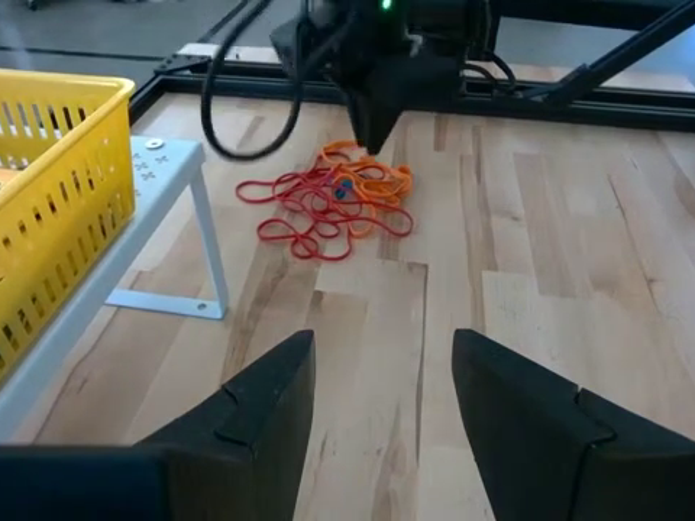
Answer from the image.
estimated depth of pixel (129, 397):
30 cm
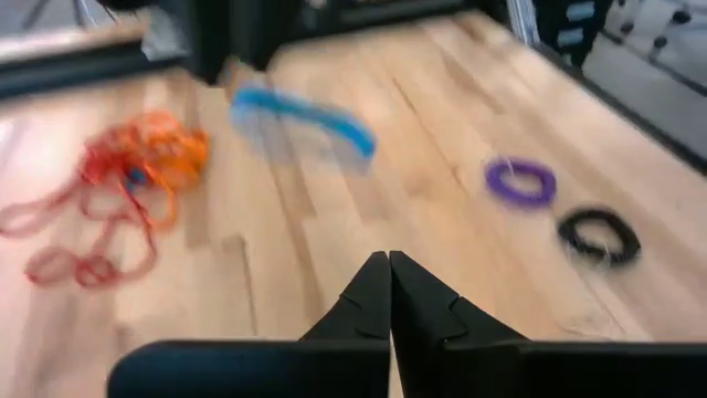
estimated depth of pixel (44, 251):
27 cm
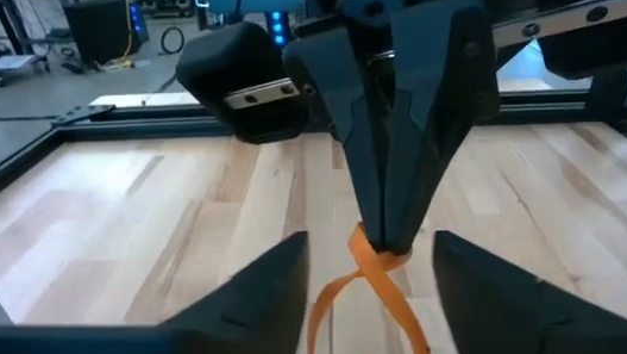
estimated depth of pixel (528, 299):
6 cm
